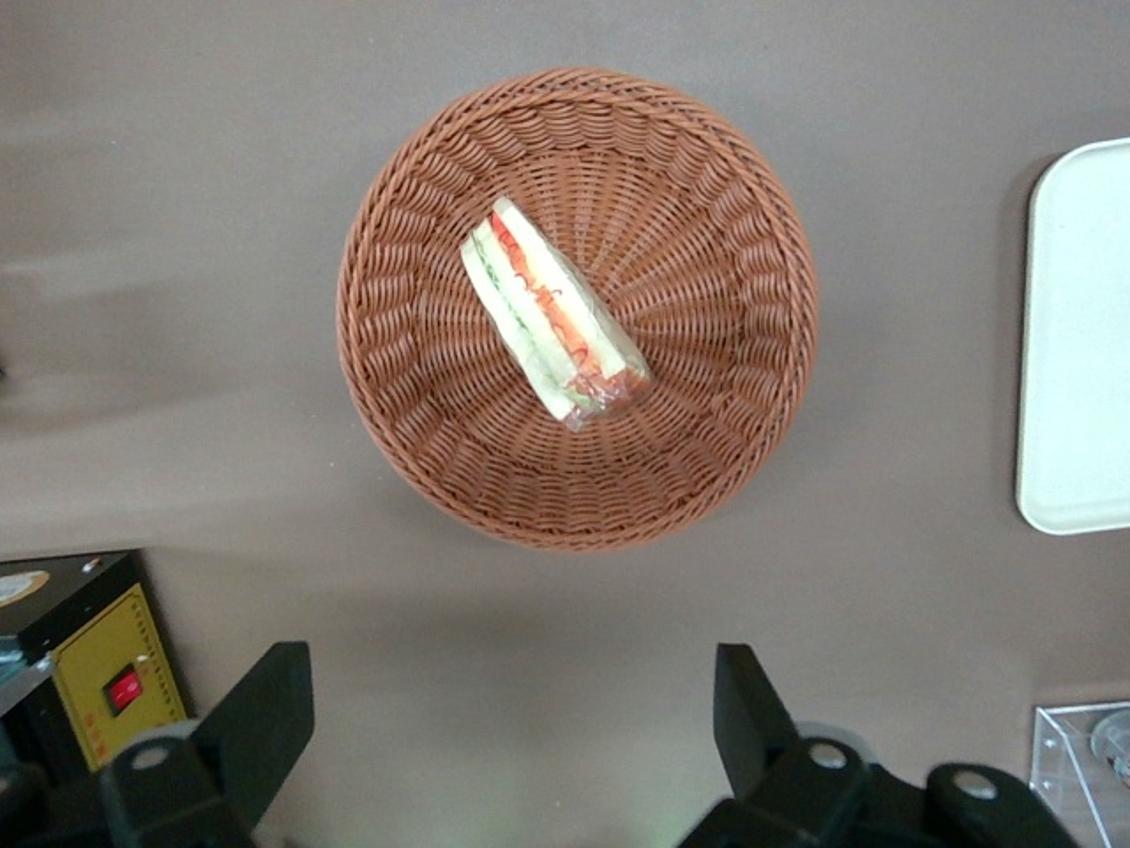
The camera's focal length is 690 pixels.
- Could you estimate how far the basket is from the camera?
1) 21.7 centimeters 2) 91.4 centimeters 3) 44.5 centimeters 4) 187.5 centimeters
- 3) 44.5 centimeters
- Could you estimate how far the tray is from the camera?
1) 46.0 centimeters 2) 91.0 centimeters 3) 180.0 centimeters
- 1) 46.0 centimeters
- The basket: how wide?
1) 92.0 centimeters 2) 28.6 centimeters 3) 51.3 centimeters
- 2) 28.6 centimeters
